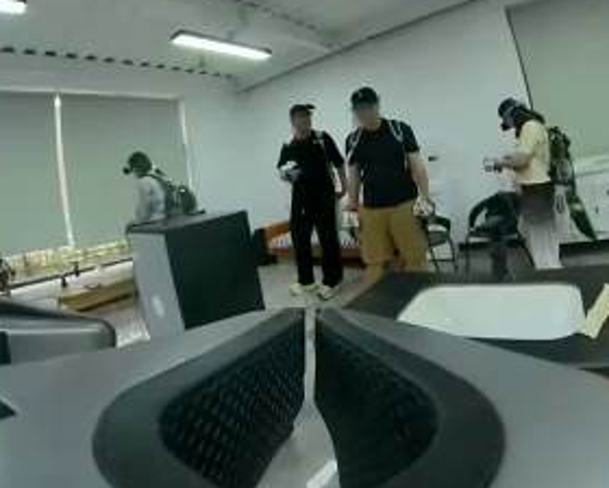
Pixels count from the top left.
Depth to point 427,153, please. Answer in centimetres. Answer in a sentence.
The camera is separated from point 427,153 by 341.5 centimetres.
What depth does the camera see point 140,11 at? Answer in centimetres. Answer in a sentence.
In this image, the depth of point 140,11 is roughly 235.3 centimetres.
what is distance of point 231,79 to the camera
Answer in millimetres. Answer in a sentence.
Seen from the camera, point 231,79 lies at a depth of 4669 millimetres.
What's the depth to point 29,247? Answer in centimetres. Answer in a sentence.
The distance between the lens and point 29,247 is 322.6 centimetres.
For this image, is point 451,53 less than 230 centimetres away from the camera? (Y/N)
N
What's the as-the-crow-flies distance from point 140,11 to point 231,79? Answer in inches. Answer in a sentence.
Taking depth into account, point 140,11 and point 231,79 are 94.5 inches apart.
